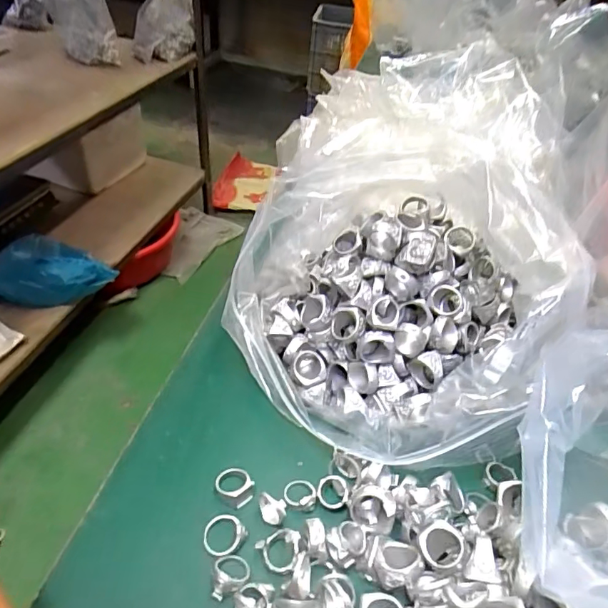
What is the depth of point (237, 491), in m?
0.318
